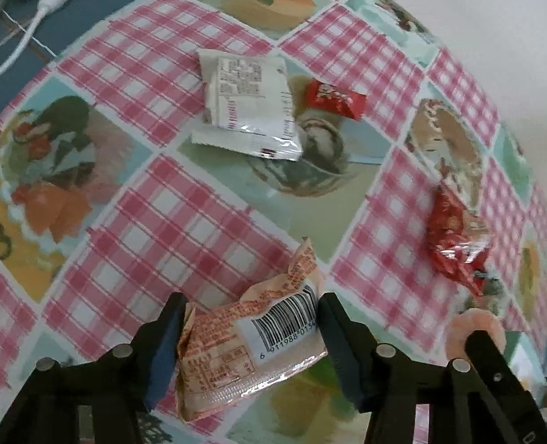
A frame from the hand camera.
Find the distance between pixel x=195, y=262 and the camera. ~141 millimetres
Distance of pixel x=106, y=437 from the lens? ~37 millimetres
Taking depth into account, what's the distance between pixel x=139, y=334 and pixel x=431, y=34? ~411 millimetres
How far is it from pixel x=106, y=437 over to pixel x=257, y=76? ~183 millimetres
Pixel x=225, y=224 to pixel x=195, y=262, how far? ~27 millimetres
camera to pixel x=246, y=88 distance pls ~149 millimetres
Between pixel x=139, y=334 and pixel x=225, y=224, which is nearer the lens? Pixel x=139, y=334
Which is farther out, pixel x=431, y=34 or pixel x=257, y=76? Pixel x=431, y=34
